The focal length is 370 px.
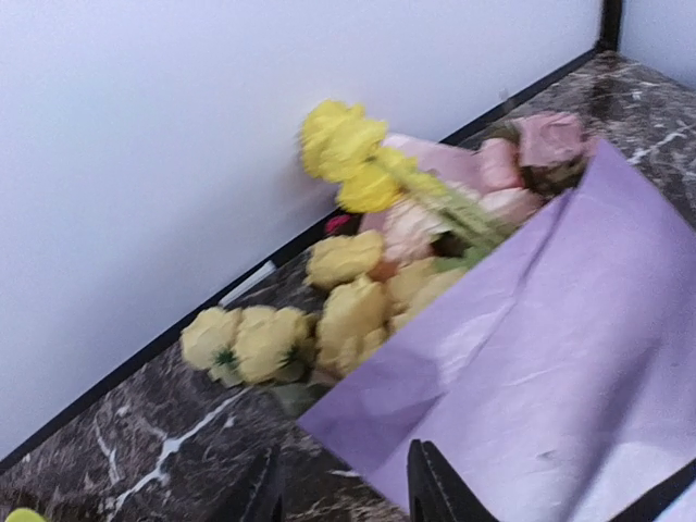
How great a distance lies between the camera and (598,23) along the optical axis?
1.381 ft

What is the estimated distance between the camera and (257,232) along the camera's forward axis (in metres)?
0.329

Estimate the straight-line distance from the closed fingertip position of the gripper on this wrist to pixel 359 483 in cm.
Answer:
13.9

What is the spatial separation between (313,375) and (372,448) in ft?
0.267

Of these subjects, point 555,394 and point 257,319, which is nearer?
point 555,394

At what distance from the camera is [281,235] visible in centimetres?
34.7

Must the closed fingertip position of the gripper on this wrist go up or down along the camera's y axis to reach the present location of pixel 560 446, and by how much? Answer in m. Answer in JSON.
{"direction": "down", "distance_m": 0.022}

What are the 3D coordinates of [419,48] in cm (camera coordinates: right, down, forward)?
(7.4, -19.6, 29.8)

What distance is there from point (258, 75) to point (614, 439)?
30.3 centimetres

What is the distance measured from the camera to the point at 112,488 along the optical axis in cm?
23.2

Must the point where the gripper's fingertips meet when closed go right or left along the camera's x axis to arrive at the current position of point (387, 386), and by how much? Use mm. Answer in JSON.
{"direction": "right", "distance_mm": 20}

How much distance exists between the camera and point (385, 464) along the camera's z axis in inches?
5.75

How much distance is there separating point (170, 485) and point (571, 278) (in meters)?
0.296

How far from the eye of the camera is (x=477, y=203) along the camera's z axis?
23.8 centimetres

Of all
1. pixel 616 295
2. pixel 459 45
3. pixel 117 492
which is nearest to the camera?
pixel 616 295

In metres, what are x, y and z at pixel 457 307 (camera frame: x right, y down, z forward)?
(0.051, 0.019, 0.155)

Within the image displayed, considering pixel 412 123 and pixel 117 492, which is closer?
pixel 117 492

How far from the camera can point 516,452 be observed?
12.7 cm

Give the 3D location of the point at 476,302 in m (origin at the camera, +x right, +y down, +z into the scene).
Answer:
(0.060, 0.018, 0.154)

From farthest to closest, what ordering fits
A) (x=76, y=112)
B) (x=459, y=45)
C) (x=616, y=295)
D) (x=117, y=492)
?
(x=459, y=45), (x=117, y=492), (x=76, y=112), (x=616, y=295)

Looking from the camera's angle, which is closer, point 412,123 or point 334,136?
point 334,136

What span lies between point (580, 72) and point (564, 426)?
479 millimetres

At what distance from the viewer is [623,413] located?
121 millimetres

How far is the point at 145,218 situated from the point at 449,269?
0.728 feet

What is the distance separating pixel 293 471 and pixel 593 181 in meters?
0.260

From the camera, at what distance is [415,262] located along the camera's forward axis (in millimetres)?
231

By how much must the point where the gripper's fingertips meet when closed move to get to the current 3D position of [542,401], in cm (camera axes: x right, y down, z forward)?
(8.2, 0.4, 4.0)
